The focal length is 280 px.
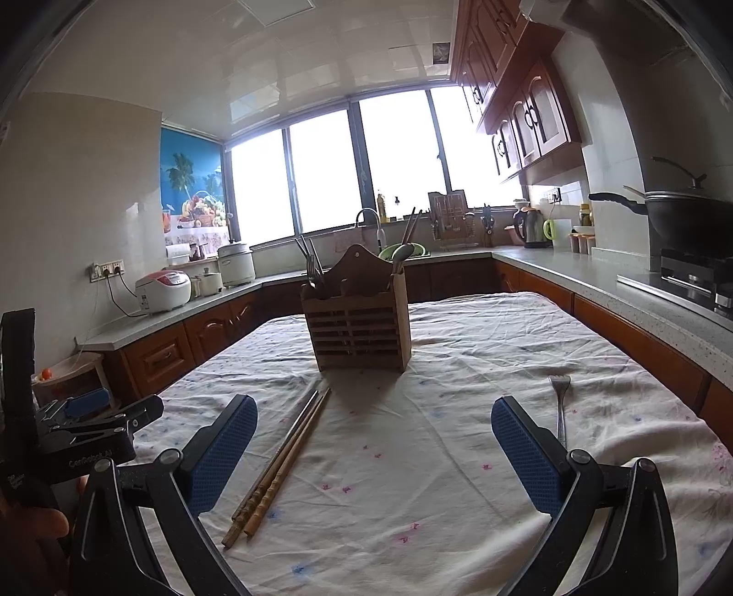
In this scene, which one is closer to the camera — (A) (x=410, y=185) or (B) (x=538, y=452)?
(B) (x=538, y=452)

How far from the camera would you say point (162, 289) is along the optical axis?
3.716 ft

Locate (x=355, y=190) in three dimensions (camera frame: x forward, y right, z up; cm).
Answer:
(221.6, -14.2, 104.0)

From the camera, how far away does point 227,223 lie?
92.94 inches

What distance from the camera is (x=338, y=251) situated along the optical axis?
215.3 centimetres

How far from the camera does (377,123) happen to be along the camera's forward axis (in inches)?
79.52

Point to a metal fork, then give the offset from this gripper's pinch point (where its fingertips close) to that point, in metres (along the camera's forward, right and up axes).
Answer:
(560, 404), offset (0.113, 0.199, -0.059)

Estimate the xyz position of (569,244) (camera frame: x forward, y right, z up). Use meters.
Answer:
(1.148, 1.001, 0.356)

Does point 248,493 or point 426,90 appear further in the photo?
point 426,90

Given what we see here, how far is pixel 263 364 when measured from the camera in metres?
0.491

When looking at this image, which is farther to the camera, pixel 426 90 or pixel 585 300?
pixel 426 90

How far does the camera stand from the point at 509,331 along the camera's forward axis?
46.1 cm

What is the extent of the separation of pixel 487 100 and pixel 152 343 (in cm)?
210.0

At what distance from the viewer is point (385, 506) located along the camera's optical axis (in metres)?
0.178

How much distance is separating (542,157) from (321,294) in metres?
1.267

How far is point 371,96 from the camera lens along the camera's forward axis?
6.277 feet

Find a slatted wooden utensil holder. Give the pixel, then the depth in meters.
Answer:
(359, 326), 0.401 meters

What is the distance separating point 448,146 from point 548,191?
0.907 m

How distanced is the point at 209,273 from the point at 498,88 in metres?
1.989
